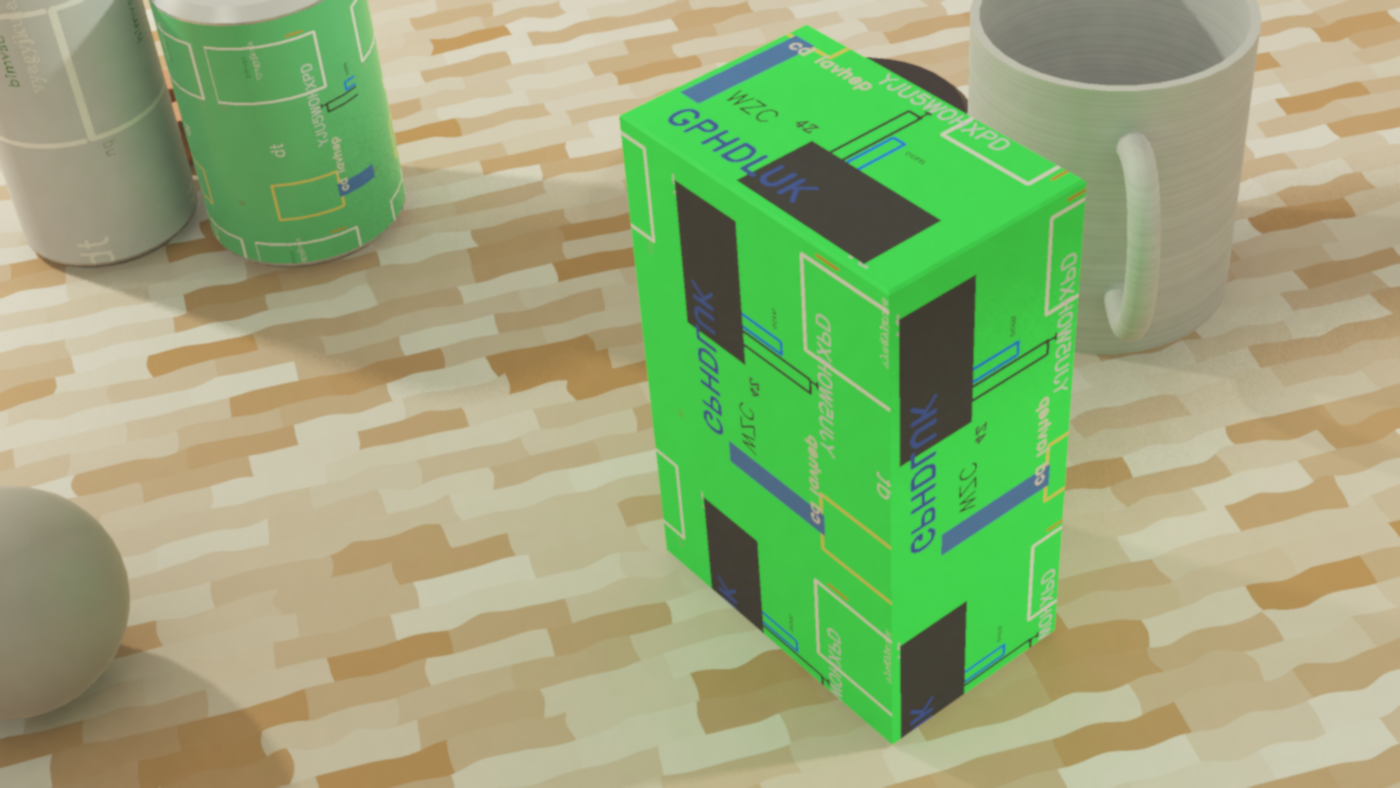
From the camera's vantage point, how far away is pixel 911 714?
0.559 m

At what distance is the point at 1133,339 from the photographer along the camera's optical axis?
64.0cm

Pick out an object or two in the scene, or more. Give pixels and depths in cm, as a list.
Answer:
- mug (1130, 143): 61.6 cm

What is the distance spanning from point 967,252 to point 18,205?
42.1 centimetres

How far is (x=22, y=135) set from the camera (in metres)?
0.716

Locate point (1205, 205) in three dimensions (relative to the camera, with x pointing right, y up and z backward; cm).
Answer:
(16.3, 6.1, -65.2)

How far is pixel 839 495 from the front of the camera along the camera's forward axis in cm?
51.9

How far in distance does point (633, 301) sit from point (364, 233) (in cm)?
10.7

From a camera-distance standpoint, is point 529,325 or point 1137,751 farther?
point 529,325

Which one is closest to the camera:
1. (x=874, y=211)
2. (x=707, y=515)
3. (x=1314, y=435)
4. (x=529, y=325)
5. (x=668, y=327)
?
(x=874, y=211)

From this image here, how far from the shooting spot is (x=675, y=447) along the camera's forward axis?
0.585 metres

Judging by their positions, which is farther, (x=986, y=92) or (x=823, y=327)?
(x=986, y=92)

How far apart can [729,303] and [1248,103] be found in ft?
0.730

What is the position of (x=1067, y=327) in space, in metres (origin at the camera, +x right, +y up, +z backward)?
(0.093, 0.017, -0.512)

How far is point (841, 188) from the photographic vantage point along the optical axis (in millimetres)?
489

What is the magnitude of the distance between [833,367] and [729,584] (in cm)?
12.6

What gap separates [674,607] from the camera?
60.7 centimetres

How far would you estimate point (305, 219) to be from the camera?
2.398 feet
